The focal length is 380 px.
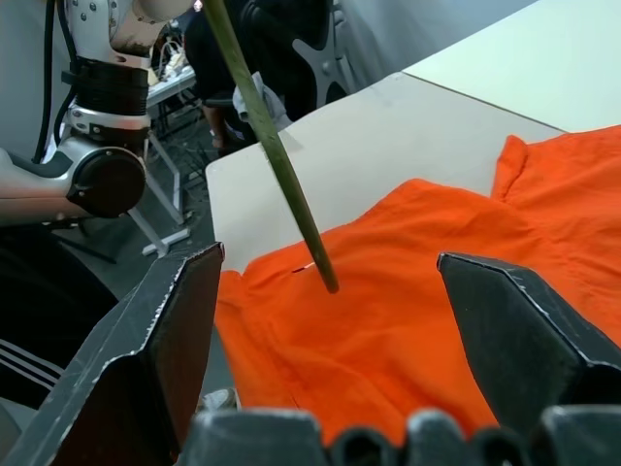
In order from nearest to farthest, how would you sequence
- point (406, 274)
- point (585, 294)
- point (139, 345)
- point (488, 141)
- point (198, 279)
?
point (139, 345) → point (198, 279) → point (585, 294) → point (406, 274) → point (488, 141)

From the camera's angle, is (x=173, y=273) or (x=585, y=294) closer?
(x=173, y=273)

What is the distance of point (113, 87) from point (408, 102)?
41.6 cm

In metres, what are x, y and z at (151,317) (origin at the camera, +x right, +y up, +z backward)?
(-0.025, -0.014, -0.063)

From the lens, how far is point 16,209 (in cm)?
32.5

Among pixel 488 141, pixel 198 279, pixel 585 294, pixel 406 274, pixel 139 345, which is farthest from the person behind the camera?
pixel 488 141

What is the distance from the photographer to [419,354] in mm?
247

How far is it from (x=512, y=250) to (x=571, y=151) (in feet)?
0.461

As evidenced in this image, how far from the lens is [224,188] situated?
574 millimetres

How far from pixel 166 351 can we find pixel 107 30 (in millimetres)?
317

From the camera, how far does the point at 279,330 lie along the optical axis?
303mm

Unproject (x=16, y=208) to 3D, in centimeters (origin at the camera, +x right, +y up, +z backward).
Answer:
(-24.8, 2.0, -32.5)

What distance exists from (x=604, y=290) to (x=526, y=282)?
0.208m

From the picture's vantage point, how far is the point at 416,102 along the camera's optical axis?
568 mm

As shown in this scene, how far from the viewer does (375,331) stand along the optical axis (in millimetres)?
277

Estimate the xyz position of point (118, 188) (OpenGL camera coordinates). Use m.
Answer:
(-0.174, 0.039, -0.353)

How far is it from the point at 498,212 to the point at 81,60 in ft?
1.168

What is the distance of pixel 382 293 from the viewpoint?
30.3cm

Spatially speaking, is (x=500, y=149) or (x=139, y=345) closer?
(x=139, y=345)

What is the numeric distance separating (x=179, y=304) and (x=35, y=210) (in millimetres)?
344

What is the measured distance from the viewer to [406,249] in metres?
0.328

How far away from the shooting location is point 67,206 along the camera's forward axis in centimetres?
34.6

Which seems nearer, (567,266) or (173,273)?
(173,273)
